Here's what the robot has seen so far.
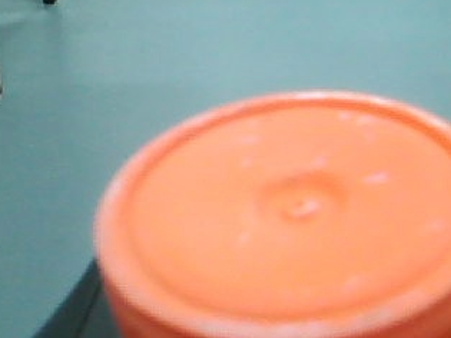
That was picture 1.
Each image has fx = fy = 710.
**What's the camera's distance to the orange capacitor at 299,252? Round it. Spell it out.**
seven centimetres

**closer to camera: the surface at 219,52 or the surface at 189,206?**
the surface at 189,206

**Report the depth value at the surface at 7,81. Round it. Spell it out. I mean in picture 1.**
two hundred seven centimetres

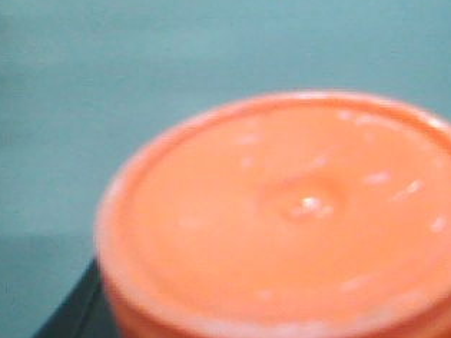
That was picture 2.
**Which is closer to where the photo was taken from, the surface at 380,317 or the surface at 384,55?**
the surface at 380,317

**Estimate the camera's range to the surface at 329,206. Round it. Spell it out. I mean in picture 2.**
eight centimetres

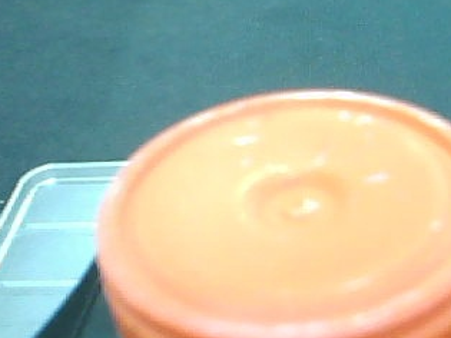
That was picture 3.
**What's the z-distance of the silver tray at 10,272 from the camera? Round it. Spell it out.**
forty-three centimetres

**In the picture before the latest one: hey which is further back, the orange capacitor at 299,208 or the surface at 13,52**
the surface at 13,52

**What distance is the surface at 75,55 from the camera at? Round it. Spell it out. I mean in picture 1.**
two hundred thirteen centimetres

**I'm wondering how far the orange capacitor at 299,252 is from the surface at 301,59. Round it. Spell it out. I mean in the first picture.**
one hundred ninety-two centimetres

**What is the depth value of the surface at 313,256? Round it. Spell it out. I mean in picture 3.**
seven centimetres

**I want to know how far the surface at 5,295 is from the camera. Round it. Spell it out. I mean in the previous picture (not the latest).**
one hundred forty-two centimetres

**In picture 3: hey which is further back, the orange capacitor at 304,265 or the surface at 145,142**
the surface at 145,142

